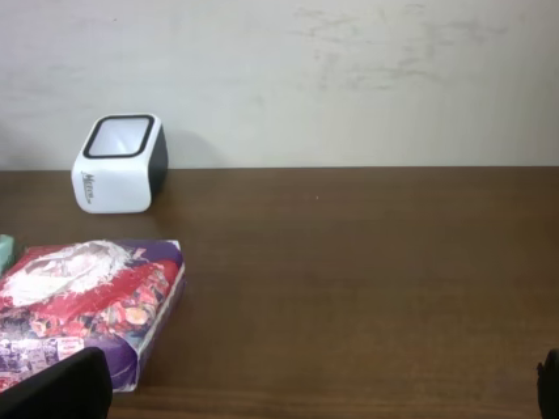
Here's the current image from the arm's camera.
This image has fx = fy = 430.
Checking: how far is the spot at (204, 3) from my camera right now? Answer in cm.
Approximately 54.8 cm.
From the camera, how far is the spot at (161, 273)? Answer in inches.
Its depth is about 12.9 in.
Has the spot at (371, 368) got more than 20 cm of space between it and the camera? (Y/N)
Y.
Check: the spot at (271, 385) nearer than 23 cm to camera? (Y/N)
N.
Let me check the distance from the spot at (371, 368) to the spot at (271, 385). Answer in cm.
approx 7.2 cm
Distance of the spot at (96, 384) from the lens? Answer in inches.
About 3.7 in from the camera.
